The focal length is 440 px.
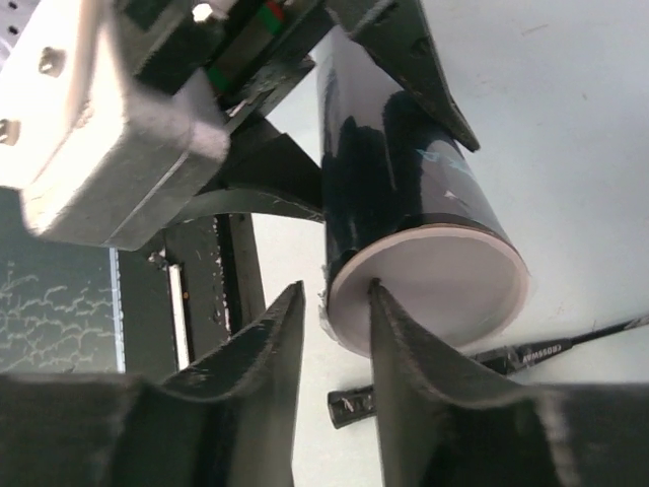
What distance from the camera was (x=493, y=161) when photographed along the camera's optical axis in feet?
1.300

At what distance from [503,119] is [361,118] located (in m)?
0.267

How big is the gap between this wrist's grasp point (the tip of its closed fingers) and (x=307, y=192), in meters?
0.072

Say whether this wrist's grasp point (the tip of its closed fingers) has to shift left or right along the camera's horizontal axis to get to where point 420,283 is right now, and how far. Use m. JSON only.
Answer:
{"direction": "right", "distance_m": 0.028}

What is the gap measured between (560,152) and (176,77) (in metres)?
0.387

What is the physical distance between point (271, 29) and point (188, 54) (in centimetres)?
4.9

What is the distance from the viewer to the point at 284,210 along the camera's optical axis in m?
0.200

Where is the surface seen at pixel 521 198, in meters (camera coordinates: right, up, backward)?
(0.176, 0.040, -0.383)

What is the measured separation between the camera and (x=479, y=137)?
40.5 cm

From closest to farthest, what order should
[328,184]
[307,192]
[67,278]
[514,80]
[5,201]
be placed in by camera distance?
[328,184] < [307,192] < [514,80] < [67,278] < [5,201]

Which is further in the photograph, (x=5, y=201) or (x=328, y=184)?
(x=5, y=201)

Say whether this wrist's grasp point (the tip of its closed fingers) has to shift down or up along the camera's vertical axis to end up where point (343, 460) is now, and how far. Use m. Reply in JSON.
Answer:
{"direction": "down", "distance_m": 0.172}

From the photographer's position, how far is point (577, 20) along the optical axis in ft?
1.319

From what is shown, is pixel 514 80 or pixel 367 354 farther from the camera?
pixel 514 80

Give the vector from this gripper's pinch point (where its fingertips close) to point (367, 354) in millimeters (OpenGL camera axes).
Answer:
(12, -23, -7)

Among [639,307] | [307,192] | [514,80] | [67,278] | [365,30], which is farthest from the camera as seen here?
[67,278]

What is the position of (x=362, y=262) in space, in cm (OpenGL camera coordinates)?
(1.2, -0.6, -13.5)

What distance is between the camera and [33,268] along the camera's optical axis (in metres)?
0.507

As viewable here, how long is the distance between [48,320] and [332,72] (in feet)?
1.423

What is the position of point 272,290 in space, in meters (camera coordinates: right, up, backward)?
(-0.050, -0.046, -0.430)

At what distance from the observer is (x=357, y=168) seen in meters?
0.167

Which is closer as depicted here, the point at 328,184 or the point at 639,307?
the point at 328,184

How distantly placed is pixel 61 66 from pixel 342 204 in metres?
0.100

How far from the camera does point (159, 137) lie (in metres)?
0.081

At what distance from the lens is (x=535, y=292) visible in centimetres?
36.4

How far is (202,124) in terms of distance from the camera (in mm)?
87

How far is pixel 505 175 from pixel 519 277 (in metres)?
0.286
